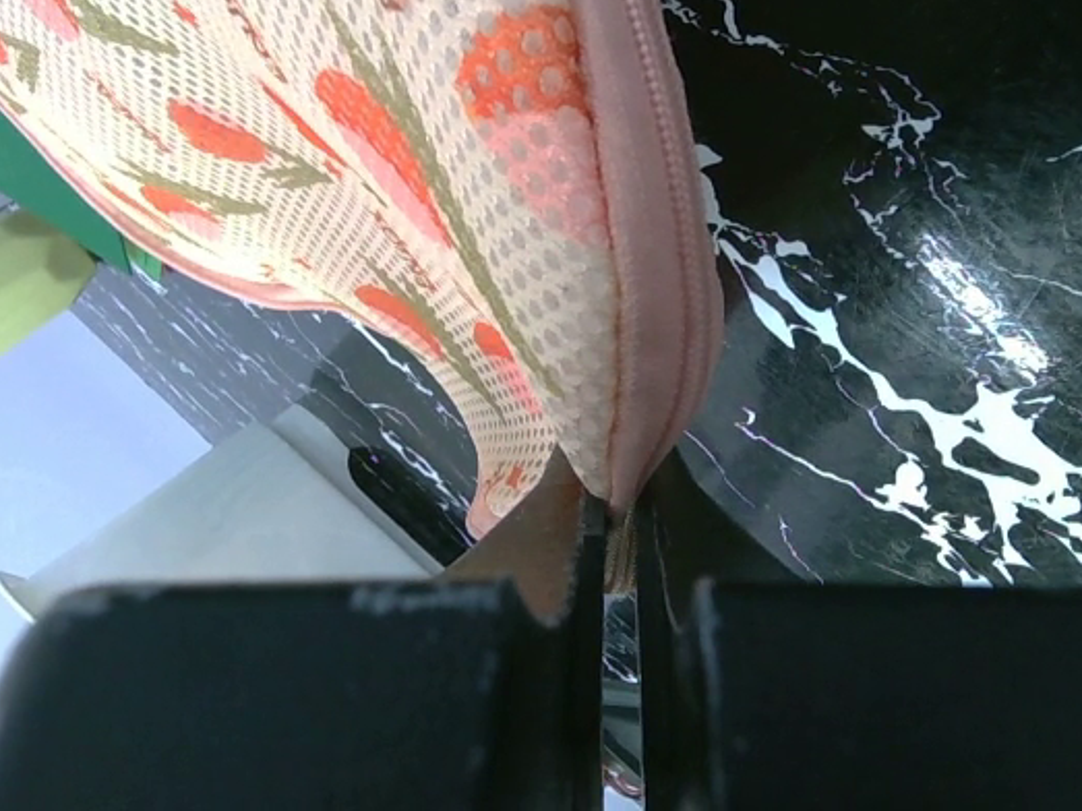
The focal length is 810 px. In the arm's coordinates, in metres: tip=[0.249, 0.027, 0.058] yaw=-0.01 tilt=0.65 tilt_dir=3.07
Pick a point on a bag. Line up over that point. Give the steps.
Bag: at (493, 178)
Spot straight below the gripper: (760, 277)
Error right in the picture ≈ -0.009 m
Error up in the picture ≈ 0.062 m
Picture right, in the arm's axes = (cos(yaw), sin(yaw)) = (cos(-0.01), sin(-0.01)) = (1.000, -0.010)
Picture up, in the arm's axes = (-sin(yaw), cos(yaw)) = (0.010, 1.000)
Move = error right × picture right + error up × picture up = -0.009 × (1.000, -0.010) + 0.062 × (0.010, 1.000) = (-0.008, 0.062) m
New position = tip + move = (0.249, 0.027) + (-0.008, 0.062) = (0.241, 0.089) m
Length of the move = √((-0.008)² + 0.062²) = 0.063 m
Lined up to begin with (within 0.02 m)? 0.063 ≥ 0.02, so no
